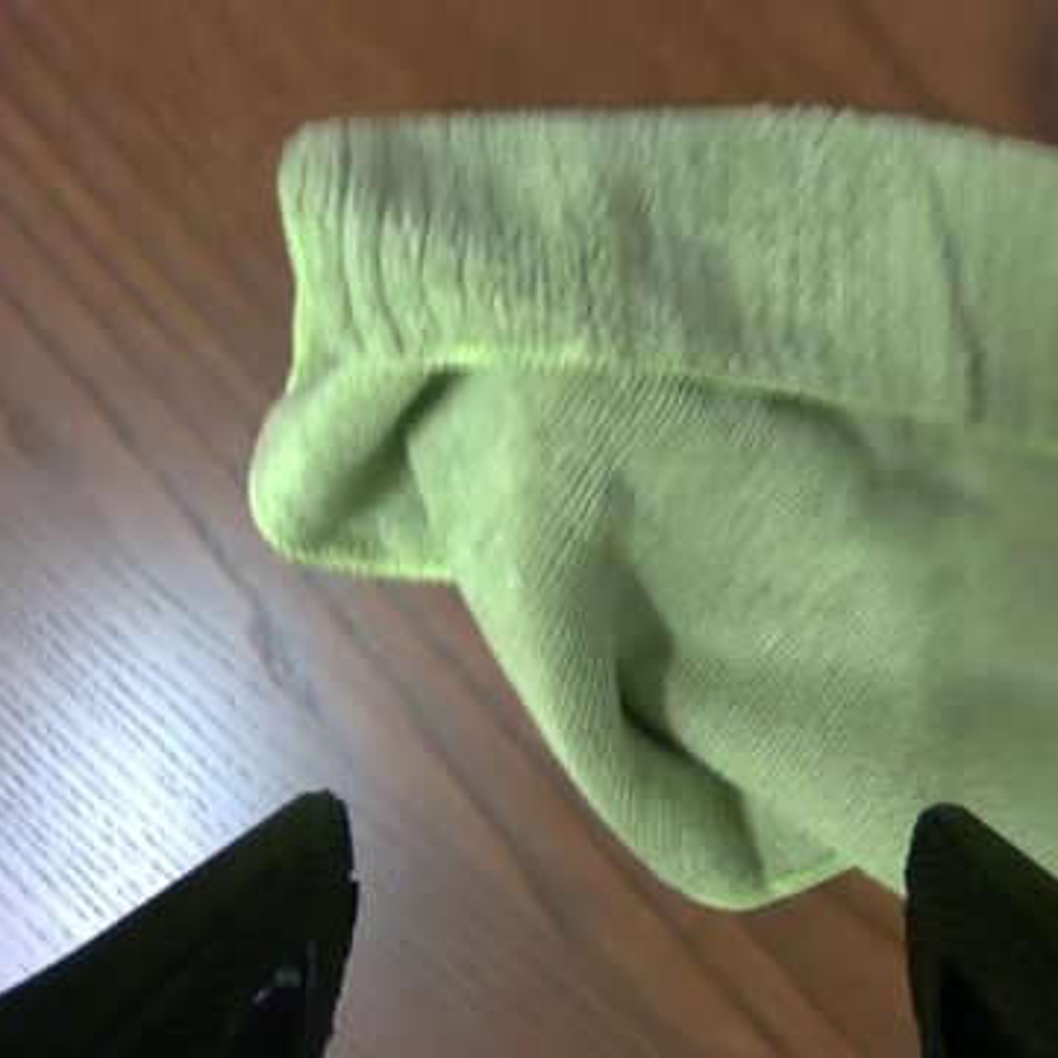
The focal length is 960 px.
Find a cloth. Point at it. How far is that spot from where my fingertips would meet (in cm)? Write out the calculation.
Where the fingertips would meet: pixel (624, 875), depth ≈ 9.5 cm
Cloth: pixel (933, 468), depth ≈ 22.6 cm
Ahead = object depth - fingertip depth = 22.6 - 9.5 = 13.1 cm
Right of the fingertips ≈ 7.3 cm
Down from the fingertips ≈ -4.8 cm
Straight-line distance = √(ahead² + right² + down²) = √(13.1² + 7.3² + (-4.8)²) = 15.7 cm
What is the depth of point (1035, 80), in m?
0.23
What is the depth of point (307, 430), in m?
0.23
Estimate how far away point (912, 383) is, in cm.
22.2
